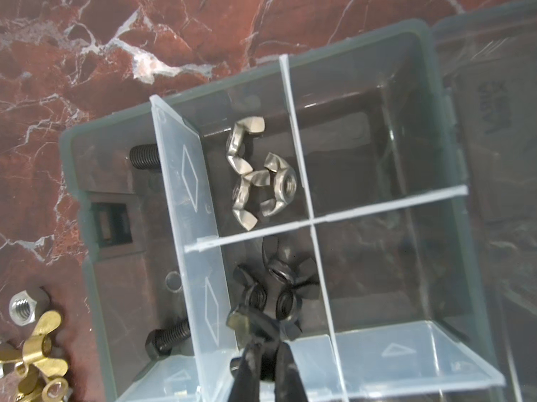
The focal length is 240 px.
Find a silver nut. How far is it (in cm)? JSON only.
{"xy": [29, 303], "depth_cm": 19.3}
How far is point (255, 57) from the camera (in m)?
0.168
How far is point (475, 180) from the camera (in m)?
0.148
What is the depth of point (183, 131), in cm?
14.1
